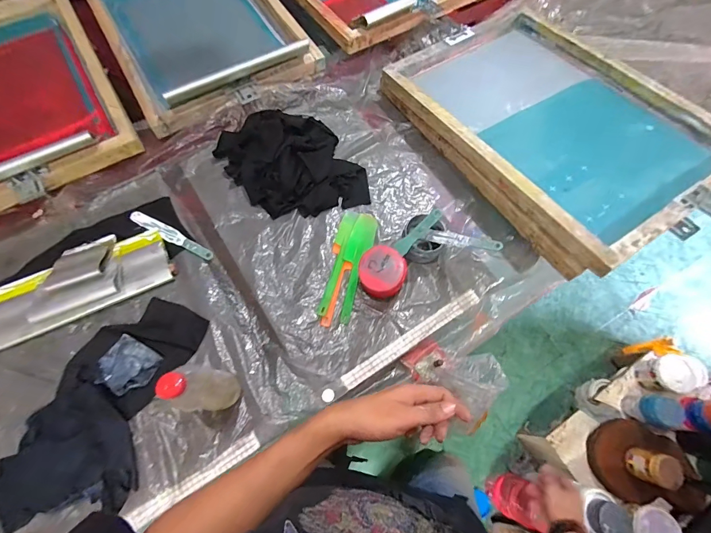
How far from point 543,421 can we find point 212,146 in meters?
1.60

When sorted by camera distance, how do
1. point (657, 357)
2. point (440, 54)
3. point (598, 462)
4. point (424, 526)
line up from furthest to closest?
point (657, 357), point (598, 462), point (440, 54), point (424, 526)

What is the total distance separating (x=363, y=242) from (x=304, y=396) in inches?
13.20

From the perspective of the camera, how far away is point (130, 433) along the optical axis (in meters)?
0.63

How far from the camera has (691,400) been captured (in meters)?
1.14

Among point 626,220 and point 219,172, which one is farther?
point 219,172

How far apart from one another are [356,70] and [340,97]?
15.7cm

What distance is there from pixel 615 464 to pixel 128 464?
1.40 meters

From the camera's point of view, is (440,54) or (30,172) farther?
(440,54)

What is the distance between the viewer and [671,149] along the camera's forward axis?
2.527 feet

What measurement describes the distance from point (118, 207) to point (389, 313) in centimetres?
65.2

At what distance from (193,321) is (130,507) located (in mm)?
316

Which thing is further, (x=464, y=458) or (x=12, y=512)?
(x=464, y=458)

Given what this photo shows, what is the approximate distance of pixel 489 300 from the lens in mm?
720

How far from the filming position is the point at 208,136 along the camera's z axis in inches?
33.19

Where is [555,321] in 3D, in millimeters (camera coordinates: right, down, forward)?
(929, 257, 1630)

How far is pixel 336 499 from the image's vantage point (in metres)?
0.37

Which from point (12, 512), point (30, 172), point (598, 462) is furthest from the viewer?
point (598, 462)

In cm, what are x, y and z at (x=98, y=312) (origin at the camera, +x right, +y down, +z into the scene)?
(-51.7, 9.2, 70.6)

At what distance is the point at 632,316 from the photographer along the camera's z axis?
1687mm

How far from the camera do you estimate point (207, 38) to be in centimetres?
121.9

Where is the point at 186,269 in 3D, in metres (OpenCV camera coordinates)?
(-0.357, 0.007, 0.743)

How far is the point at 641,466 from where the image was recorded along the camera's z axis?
108.6 cm
